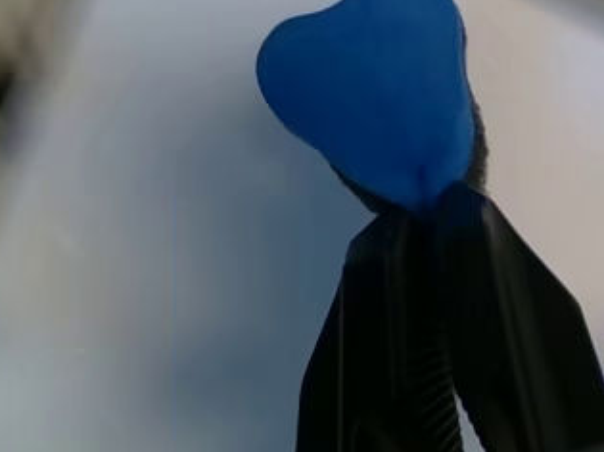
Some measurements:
What's the depth to the spot at pixel <160, 305>? In centimetres, please. A rough figure will do.
Answer: 24 cm
Report the point-to-point distance between the eraser near <374, 77> and the spot at pixel <514, 129>. In centimetres, please. A rough figure will do.
Answer: 9 cm
In terms of distance from the camera, by what margin does the spot at pixel <514, 129> exceed the spot at pixel <553, 364>? In centimetres, please. A rough figure will do.
Answer: 12 cm
Tell me the depth offset from the eraser near <374, 77> to the spot at pixel <177, 221>. In centimetres, please. A rough figure will do.
Answer: 11 cm
What's the 3D distance the spot at pixel <537, 391> to the spot at pixel <593, 75>? In centimetres, please. A rough figure will do.
Answer: 14 cm
From where this photo was taken, how far away is the spot at pixel <537, 391>? In centimetres, please. A rough figure will do.
Answer: 8 cm
depth of the spot at pixel <382, 125>
In centimetres, please. A rough figure will do.
Answer: 12 cm
